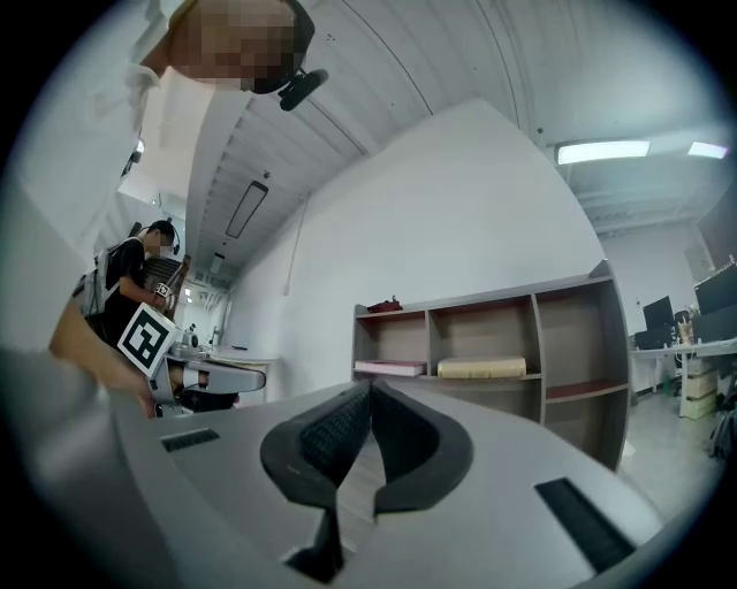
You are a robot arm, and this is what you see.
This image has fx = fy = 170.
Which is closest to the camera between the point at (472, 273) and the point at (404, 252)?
The point at (472, 273).
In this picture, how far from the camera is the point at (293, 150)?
Around 131.8 cm.
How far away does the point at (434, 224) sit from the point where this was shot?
Around 78.0 cm.
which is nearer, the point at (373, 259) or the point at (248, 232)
The point at (373, 259).
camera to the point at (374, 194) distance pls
Around 112.6 cm.
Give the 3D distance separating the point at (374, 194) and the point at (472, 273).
Around 87.5 cm.
